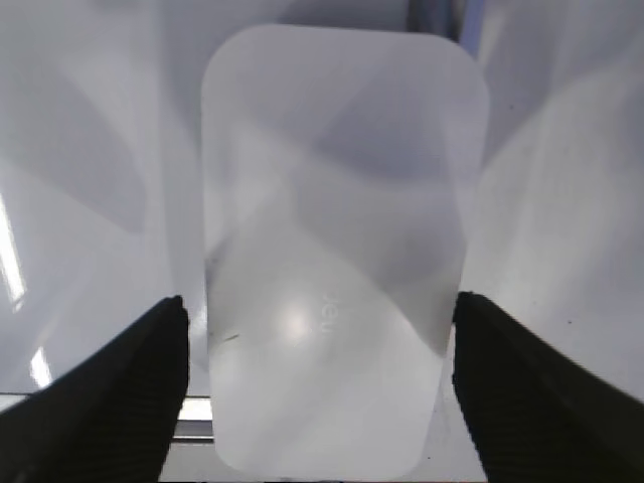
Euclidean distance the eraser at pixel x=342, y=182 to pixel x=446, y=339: 5.0 centimetres
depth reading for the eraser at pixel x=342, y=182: 11.2 centimetres
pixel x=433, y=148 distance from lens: 11.0 centimetres
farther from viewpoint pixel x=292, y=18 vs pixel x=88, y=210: pixel x=88, y=210
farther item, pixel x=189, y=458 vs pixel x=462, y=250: pixel x=189, y=458
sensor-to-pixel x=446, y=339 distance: 12.7 centimetres
